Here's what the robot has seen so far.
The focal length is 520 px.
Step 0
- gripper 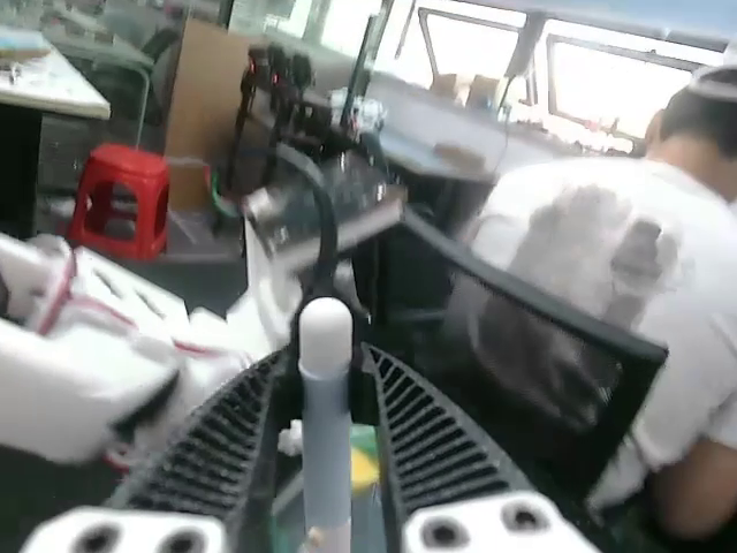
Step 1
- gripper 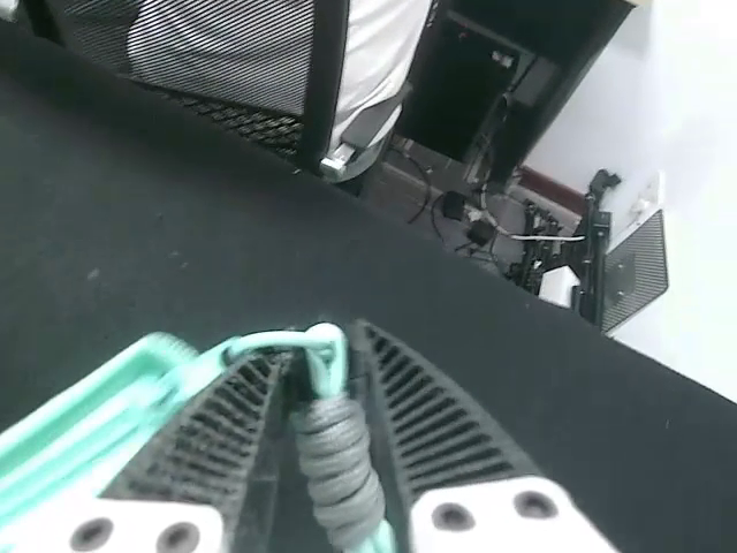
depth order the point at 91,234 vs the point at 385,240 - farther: the point at 385,240
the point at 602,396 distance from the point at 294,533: 26 centimetres
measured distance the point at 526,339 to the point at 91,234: 35 centimetres
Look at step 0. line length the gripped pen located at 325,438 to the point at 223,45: 226 centimetres
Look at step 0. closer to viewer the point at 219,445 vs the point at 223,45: the point at 219,445
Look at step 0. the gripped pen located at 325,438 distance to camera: 13 centimetres
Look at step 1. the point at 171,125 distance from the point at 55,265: 18 centimetres
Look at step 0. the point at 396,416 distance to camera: 10 centimetres
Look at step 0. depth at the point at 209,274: 65 centimetres
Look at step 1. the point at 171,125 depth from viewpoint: 48 centimetres
